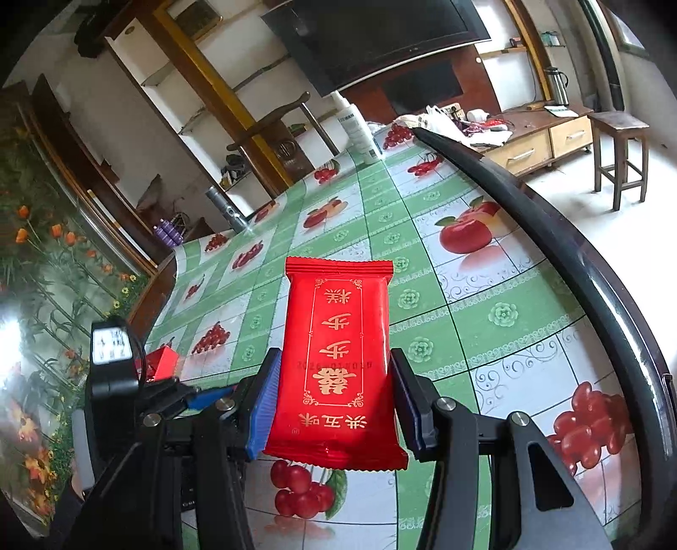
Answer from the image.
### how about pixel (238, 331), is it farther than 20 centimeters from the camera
yes

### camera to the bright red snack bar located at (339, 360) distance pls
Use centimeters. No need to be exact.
11

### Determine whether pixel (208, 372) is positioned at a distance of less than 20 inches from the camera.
yes

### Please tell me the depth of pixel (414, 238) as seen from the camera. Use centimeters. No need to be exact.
27

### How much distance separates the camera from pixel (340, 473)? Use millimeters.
146

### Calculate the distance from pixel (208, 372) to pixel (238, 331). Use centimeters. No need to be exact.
7

